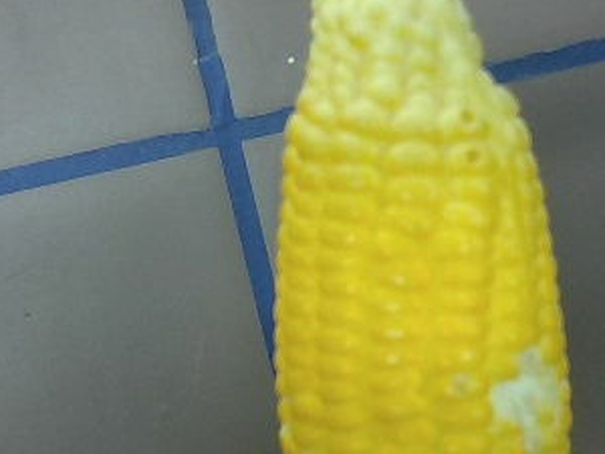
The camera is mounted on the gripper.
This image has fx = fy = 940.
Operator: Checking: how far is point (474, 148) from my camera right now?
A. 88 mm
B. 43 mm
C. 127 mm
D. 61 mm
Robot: C
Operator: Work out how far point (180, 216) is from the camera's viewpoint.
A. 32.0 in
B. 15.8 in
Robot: B
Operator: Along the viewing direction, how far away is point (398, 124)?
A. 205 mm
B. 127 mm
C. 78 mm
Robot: B
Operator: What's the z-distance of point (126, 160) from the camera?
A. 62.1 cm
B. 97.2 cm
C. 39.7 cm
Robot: C
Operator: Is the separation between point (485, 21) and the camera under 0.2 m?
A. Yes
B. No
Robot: B
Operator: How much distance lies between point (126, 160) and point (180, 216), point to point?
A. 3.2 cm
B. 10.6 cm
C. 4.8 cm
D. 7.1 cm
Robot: A
